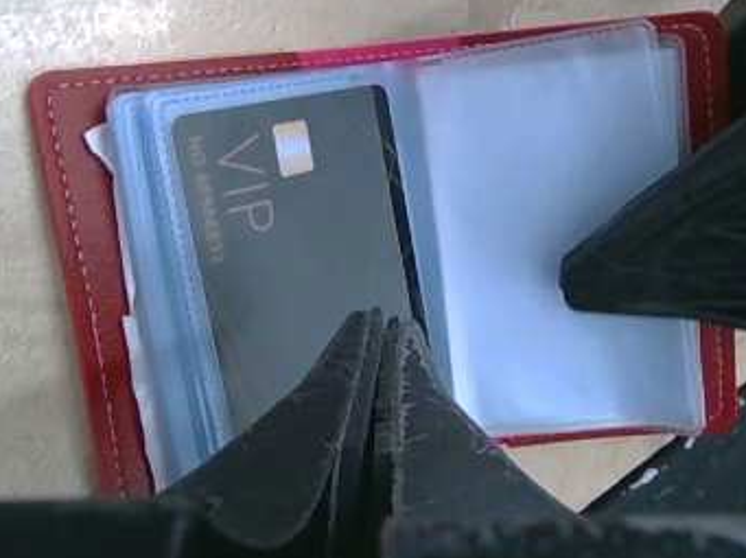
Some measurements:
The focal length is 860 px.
Q1. Going 0.02 m along the direction the fingers point: short of the pockets near (548, 213) still? Reply YES or NO.
A1. YES

Q2. How far forward along the approach axis does the card holder near (71, 257) sit relative to the gripper's fingertips?
A2. Approximately 0.017 m

Q3. In this image, how far are the gripper's fingertips from the black card near (296, 241)?
A3. Approximately 0.038 m

Q4. is the gripper right of the pockets near (548, 213)
Reply YES or NO.
A4. NO

Q5. Is the gripper to the left of the card holder near (71, 257) in the image? Reply YES or NO.
A5. NO

